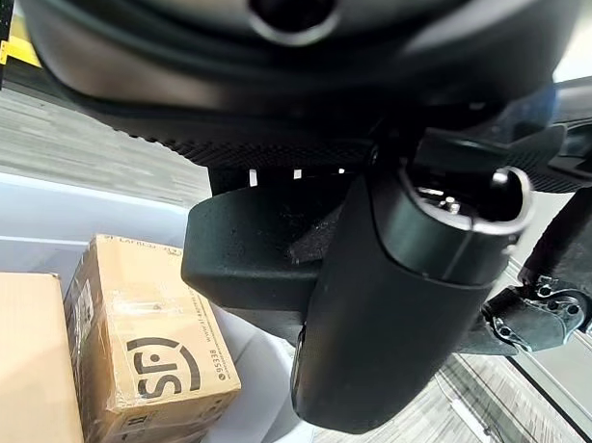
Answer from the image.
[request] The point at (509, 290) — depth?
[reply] 0.148 metres.
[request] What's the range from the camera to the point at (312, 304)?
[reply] 0.082 metres.
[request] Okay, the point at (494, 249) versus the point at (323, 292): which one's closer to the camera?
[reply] The point at (494, 249).
